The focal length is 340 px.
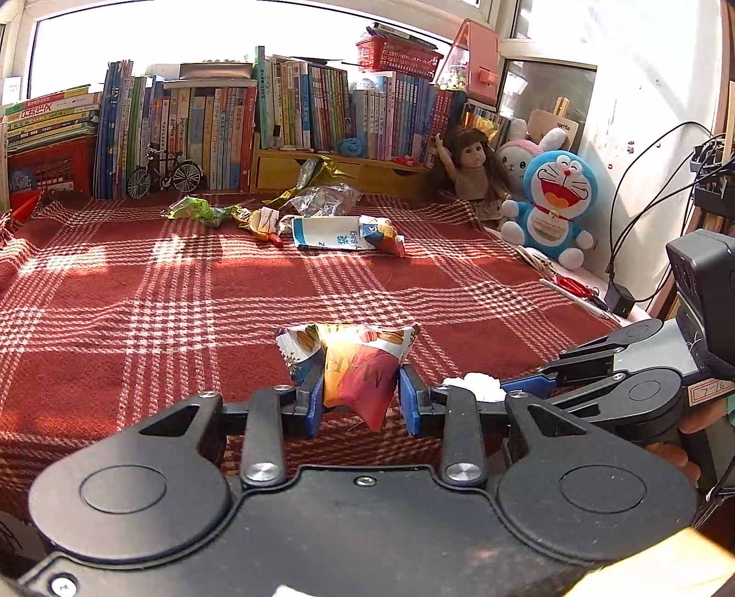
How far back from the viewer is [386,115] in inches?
29.63

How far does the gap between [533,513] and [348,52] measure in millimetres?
1007

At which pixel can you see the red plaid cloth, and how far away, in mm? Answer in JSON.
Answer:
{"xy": [183, 294], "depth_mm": 329}

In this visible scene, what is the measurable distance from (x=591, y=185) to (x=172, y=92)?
904mm

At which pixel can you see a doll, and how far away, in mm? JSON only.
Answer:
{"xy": [473, 169], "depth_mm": 759}

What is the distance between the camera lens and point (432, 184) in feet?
2.70

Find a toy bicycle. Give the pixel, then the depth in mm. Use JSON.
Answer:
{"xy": [166, 174], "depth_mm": 616}

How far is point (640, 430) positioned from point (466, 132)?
0.76 m

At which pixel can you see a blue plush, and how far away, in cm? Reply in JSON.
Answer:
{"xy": [554, 206], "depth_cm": 63.9}

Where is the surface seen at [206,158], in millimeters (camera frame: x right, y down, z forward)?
(-353, -290, 662)

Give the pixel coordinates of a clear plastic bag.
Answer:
[321,199]

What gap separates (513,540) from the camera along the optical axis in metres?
0.04

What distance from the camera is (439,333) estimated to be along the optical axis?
0.36m

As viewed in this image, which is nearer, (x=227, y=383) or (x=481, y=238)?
(x=227, y=383)

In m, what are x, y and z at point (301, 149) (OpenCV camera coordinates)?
(-0.146, -0.321, 0.733)

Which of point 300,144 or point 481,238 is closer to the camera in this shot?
point 481,238

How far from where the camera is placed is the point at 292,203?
509 millimetres

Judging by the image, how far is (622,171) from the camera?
569mm

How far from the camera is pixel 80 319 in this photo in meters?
0.25

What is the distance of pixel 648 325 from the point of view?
18.2cm

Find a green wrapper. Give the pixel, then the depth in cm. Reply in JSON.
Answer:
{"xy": [193, 211], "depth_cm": 43.3}

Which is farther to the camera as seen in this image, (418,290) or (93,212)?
(93,212)

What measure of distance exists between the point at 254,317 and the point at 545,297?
1.390 feet
